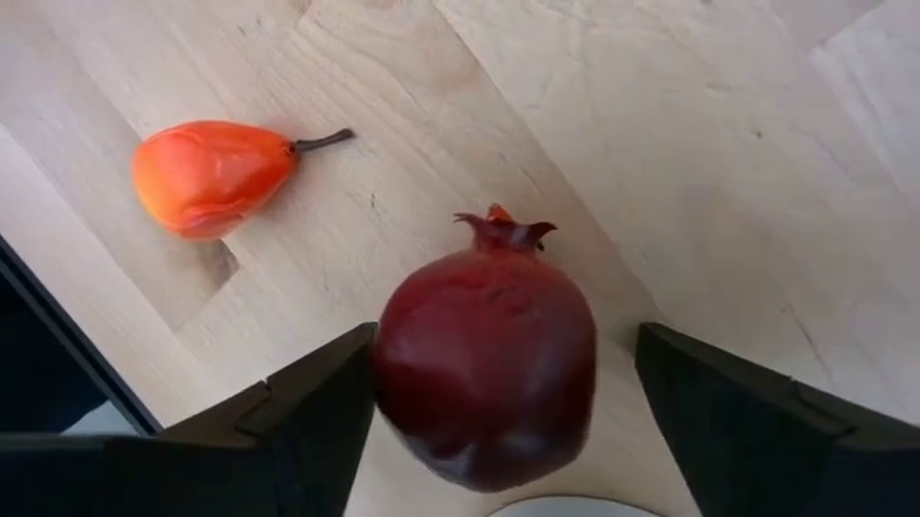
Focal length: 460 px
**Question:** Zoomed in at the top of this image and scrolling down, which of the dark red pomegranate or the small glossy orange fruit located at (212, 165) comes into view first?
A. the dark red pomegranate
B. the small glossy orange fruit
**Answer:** B.

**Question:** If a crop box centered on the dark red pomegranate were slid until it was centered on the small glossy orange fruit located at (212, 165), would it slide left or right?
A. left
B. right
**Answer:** A.

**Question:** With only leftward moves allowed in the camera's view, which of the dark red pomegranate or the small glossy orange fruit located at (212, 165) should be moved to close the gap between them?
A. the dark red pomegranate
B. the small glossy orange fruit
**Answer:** A.

